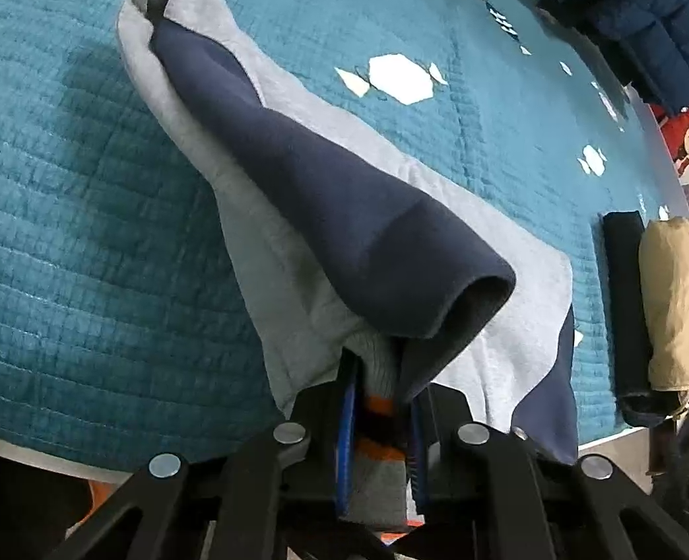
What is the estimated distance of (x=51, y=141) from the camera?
0.181 meters

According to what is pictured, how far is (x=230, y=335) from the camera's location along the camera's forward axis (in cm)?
22.1

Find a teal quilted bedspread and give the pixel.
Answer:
[18, 172]

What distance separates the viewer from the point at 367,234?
0.323 ft

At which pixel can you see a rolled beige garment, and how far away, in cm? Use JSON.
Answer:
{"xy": [678, 303], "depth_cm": 40.7}

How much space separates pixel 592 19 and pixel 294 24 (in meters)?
0.797

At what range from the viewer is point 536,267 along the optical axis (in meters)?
0.354

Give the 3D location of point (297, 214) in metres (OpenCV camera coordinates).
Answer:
(-0.013, -0.017, 0.108)

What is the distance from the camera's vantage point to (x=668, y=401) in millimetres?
399

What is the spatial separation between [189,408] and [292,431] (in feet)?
0.474

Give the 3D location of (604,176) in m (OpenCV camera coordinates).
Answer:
(0.513, -0.200, 0.670)

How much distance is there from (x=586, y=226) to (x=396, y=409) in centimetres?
57.1

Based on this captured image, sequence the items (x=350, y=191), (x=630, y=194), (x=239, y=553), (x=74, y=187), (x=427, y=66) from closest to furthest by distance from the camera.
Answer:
(x=239, y=553)
(x=350, y=191)
(x=74, y=187)
(x=427, y=66)
(x=630, y=194)

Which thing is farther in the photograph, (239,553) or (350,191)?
(350,191)

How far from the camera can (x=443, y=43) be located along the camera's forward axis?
45.8 centimetres

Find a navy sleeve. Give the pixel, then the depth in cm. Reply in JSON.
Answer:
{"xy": [367, 232], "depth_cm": 9.9}

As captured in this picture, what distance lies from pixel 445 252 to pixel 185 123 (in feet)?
0.310

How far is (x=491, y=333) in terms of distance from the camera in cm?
29.2

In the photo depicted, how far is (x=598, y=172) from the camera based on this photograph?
0.654 meters

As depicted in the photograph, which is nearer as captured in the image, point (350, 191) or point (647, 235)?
point (350, 191)
